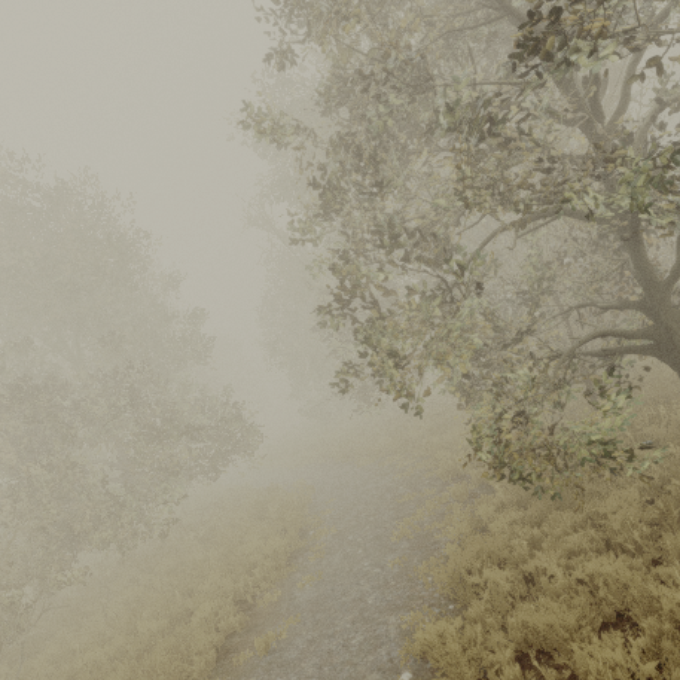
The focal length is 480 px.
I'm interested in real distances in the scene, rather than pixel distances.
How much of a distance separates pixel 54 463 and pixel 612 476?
13.7 meters

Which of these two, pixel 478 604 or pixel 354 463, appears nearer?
pixel 478 604

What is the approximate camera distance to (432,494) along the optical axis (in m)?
11.8

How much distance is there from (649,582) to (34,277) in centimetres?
1741

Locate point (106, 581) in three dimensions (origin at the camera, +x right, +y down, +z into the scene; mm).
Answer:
(-7279, 7524, 13578)

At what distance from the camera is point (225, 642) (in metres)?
7.93

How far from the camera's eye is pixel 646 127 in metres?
8.26

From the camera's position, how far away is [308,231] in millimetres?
9138

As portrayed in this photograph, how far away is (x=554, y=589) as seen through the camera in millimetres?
5761

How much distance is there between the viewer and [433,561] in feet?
26.5

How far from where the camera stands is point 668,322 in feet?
26.6

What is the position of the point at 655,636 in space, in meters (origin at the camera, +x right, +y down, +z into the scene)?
(3.12, 2.96, 4.61)

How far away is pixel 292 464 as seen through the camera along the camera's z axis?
24.2 meters

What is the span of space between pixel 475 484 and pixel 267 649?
6.34 metres

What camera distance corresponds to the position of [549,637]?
5.01m

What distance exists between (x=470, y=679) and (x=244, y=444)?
15.1 metres

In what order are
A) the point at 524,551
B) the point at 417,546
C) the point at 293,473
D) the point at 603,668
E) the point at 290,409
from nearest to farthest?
the point at 603,668
the point at 524,551
the point at 417,546
the point at 293,473
the point at 290,409

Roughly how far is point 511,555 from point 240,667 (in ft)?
15.0

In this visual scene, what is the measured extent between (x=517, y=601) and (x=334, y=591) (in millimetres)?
3599

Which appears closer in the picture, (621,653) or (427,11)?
(621,653)

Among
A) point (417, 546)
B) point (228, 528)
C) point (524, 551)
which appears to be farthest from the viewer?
point (228, 528)

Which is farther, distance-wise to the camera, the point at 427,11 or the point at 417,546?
the point at 417,546

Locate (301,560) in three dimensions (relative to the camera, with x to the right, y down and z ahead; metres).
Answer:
(-0.92, 5.19, 10.56)
